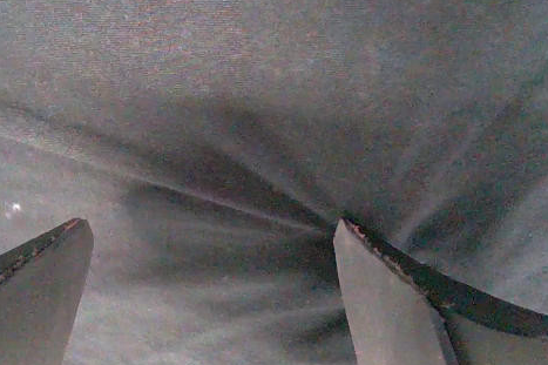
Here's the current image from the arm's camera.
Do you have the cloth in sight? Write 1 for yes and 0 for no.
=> 1
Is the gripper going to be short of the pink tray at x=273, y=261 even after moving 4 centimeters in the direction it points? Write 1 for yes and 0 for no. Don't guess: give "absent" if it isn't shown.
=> absent
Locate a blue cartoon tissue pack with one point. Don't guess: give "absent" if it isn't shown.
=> absent
